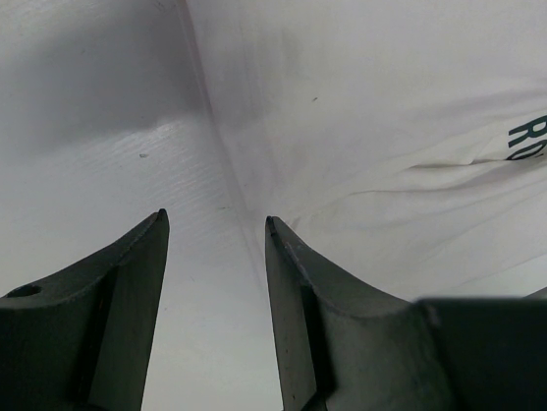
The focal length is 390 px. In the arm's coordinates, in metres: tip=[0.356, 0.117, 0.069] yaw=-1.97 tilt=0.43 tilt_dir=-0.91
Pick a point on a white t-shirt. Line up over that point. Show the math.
White t-shirt: pixel (373, 71)
Going straight down, the gripper lands at: (196, 156)
Gap right in the image ≈ 0.092 m
Gap up in the image ≈ 0.041 m
Image right, in the arm's axes = (cos(yaw), sin(yaw)) = (cos(-1.97), sin(-1.97)) = (-0.389, -0.921)
Image up, in the arm's axes = (-sin(yaw), cos(yaw)) = (0.921, -0.389)
Move = gap right × image right + gap up × image up = 0.092 × (-0.389, -0.921) + 0.041 × (0.921, -0.389) = (0.002, -0.101) m
New position = tip + move = (0.356, 0.117) + (0.002, -0.101) = (0.358, 0.016) m
Distance to move = √(0.002² + (-0.101)²) = 0.101 m
Lined up before moving (within 0.02 m)? 0.101 ≥ 0.02, so no
